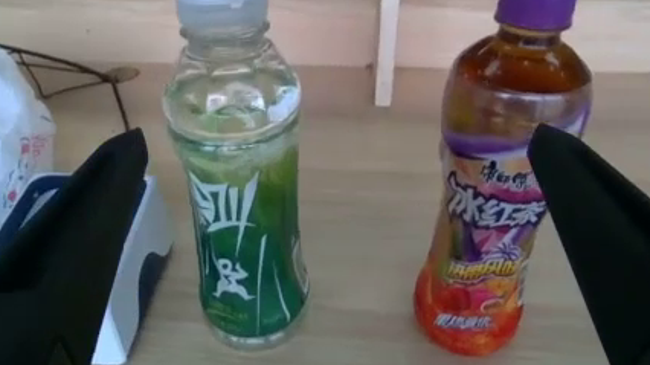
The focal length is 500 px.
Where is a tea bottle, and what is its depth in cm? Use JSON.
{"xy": [505, 179], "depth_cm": 21.9}
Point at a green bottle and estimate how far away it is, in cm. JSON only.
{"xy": [234, 194], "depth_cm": 24.1}
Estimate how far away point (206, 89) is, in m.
0.216
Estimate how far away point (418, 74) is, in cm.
61.9
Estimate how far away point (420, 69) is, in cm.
62.6
